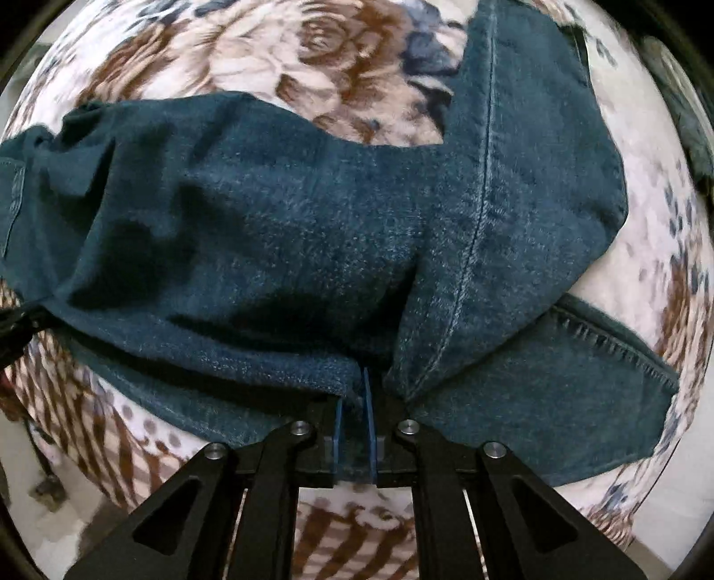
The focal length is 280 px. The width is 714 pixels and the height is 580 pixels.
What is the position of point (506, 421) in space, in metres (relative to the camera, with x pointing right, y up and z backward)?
(0.073, -0.058, -0.108)

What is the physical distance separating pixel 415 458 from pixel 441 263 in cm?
6.2

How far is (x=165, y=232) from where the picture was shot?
0.319ft

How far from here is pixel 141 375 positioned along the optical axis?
104 mm

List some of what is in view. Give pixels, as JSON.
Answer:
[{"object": "floral blanket", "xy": [277, 49]}]

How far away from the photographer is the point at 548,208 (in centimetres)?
9.6

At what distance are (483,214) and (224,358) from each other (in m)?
0.111

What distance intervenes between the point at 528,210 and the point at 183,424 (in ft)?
0.592

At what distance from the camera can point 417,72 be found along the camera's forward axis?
4.82 inches

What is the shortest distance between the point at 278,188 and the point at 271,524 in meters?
0.103

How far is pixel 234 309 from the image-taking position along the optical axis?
0.098 meters

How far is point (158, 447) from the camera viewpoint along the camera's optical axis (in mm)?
111

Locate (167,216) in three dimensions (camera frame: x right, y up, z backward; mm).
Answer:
(-83, 38, -97)

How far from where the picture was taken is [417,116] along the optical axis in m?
0.125

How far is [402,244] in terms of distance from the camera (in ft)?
0.301
